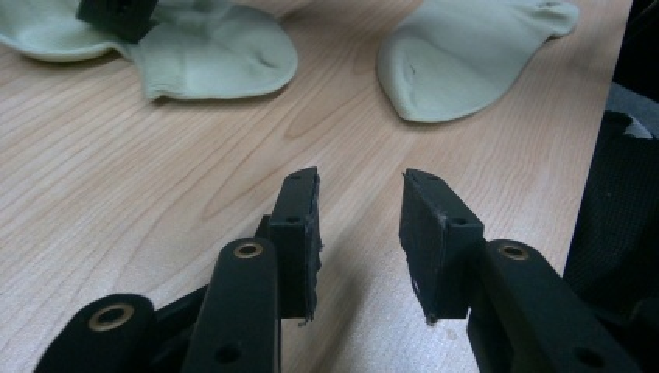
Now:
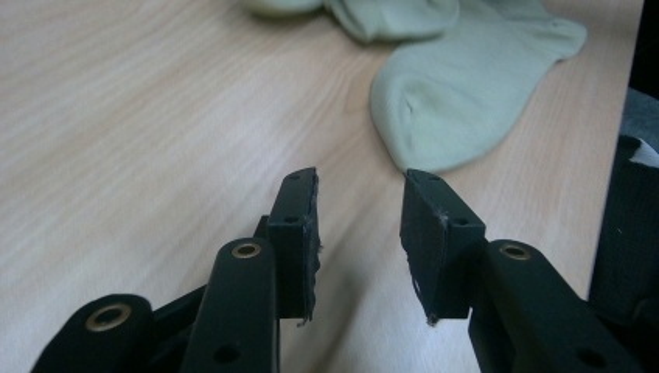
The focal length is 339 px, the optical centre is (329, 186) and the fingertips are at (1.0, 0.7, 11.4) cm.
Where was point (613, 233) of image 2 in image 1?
[602, 196]
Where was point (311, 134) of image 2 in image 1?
[323, 90]
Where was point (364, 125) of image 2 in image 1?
[371, 83]
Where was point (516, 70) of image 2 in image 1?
[512, 43]
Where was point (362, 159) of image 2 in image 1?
[369, 111]
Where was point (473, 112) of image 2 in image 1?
[471, 75]
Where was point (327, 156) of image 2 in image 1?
[337, 106]
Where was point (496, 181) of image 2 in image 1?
[492, 135]
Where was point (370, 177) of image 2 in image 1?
[376, 128]
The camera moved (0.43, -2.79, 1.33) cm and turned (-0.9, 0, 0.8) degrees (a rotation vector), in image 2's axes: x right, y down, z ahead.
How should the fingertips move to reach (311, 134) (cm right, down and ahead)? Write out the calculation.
In image 1: (323, 90)
Lens distortion: small
Corrected for the turn = (323, 90) rotated by (0.9, 0, -0.8) degrees = (322, 84)
Disparity in y = 84 - 134 = -50 px
Pixels from centre = 84 - 186 = -102 px
Depth = (focal length · move down - pixels from centre · move ahead) / disparity = (339 · (-2.79) - (-102) · 1.33) / (-50) = (-945.81 - (-135.66)) / (-50) = -810.15 / (-50) = 16.2 cm
Right of the camera = (x - centre x) · depth / focal length = (311 - 329) · 16.2 / 339 = -0.9 cm
Down from the camera = (y - centre y) · depth / focal length = (134 - 186) · 16.2 / 339 = -2.5 cm
Offset = (right, down, depth) - fingertips = (-0.9, -2.5, 16.2) - (1.0, 0.7, 11.4) = (-1.9, -3.2, 4.8) cm
Between the fingers? no
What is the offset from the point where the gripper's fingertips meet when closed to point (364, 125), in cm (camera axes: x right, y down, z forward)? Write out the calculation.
In image 1: (371, 83)
Lens distortion: small
Corrected for the turn = (371, 83) rotated by (0.9, 0, -0.8) degrees = (370, 77)
Disparity in y = 77 - 125 = -48 px
Pixels from centre = 77 - 186 = -109 px
Depth = (focal length · move down - pixels from centre · move ahead) / disparity = (339 · (-2.79) - (-109) · 1.33) / (-48) = (-945.81 - (-144.97)) / (-48) = -800.84 / (-48) = 16.7 cm
Right of the camera = (x - centre x) · depth / focal length = (364 - 329) · 16.7 / 339 = 1.7 cm
Down from the camera = (y - centre y) · depth / focal length = (125 - 186) · 16.7 / 339 = -3.0 cm
Offset = (right, down, depth) - fingertips = (1.7, -3.0, 16.7) - (1.0, 0.7, 11.4) = (0.7, -3.7, 5.3) cm
Between the fingers? no
